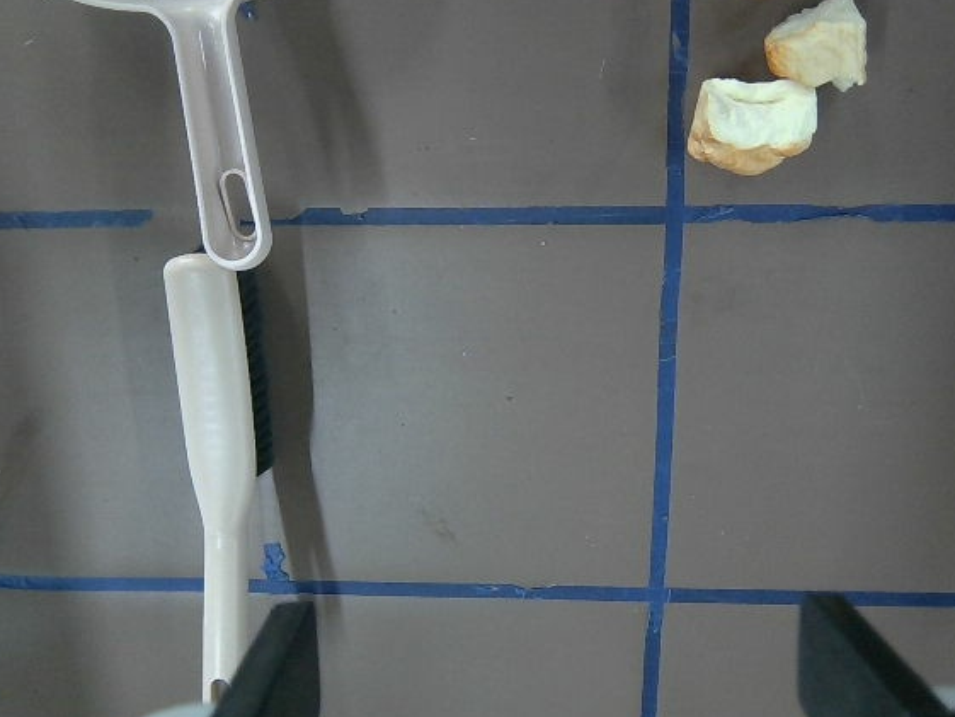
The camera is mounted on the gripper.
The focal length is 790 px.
Along its own axes, the gripper should go toward the handle at pixel x=205, y=33 by 147 mm to the left and 174 mm up.
Looking down the gripper's axis, the fingertips are behind the handle at pixel x=205, y=33 by 222 mm.
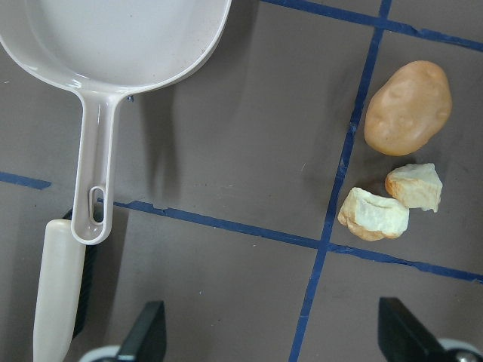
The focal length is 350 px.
Along its own axes, the gripper should go toward the handle at pixel x=94, y=181 by 137 mm to the left and 44 mm up.
Looking down the gripper's axis, the fingertips are behind the handle at pixel x=94, y=181 by 135 mm.
